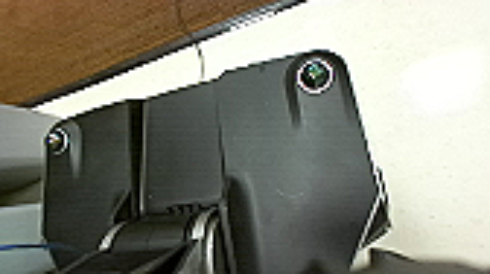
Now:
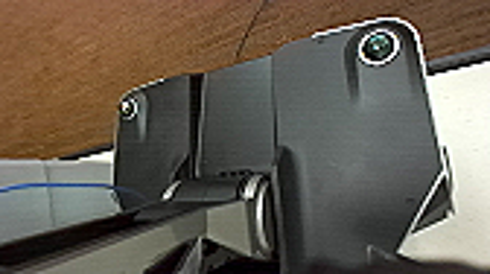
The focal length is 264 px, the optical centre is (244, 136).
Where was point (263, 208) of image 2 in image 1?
[214, 247]
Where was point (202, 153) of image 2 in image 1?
[146, 187]
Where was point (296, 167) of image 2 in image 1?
[244, 198]
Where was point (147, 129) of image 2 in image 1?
[81, 164]
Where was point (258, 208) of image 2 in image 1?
[208, 248]
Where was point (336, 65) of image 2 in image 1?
[278, 93]
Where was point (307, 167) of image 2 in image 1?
[256, 197]
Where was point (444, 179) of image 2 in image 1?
[381, 202]
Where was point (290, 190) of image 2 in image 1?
[240, 223]
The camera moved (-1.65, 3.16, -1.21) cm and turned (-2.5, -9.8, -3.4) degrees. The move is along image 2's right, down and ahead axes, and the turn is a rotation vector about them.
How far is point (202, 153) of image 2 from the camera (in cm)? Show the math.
Match in image 1: (146, 187)
Lens distortion: small
Without the rotation = (146, 187) rotated by (2.5, 9.8, 3.4) degrees = (193, 169)
Disparity in y = 169 - 153 = 16 px
Pixels from centre = 169 - 136 = 33 px
Depth = (focal length * move down - pixels from centre * move ahead) / disparity = (264 * 3.16 - 33 * (-1.21)) / 16 = (834.24 - (-39.93)) / 16 = 874.17 / 16 = 54.6 cm
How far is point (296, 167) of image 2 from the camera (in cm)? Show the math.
Match in image 1: (244, 198)
Lens distortion: small
Without the rotation = (244, 198) rotated by (2.5, 9.8, 3.4) degrees = (286, 188)
Disparity in y = 188 - 167 = 21 px
Pixels from centre = 188 - 136 = 52 px
Depth = (focal length * move down - pixels from centre * move ahead) / disparity = (264 * 3.16 - 52 * (-1.21)) / 21 = (834.24 - (-62.92)) / 21 = 897.16 / 21 = 42.7 cm
